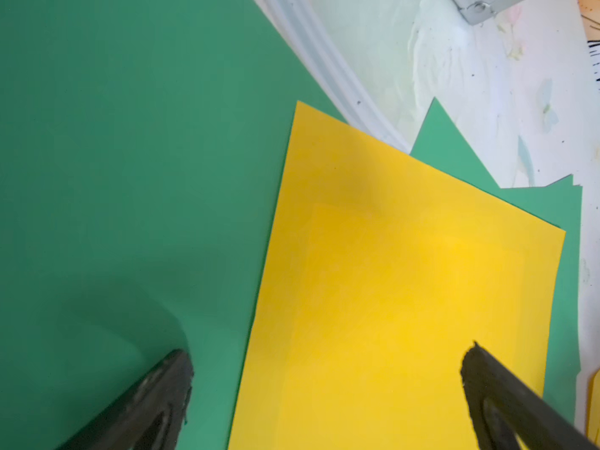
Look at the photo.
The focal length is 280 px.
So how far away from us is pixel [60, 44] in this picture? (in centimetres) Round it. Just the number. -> 8
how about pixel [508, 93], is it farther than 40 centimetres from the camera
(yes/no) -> no
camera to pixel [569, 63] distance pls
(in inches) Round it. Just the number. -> 10
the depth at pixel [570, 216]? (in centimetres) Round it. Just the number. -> 26
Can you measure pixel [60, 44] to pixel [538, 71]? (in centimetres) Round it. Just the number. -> 31
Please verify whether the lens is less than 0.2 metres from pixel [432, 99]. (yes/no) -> yes
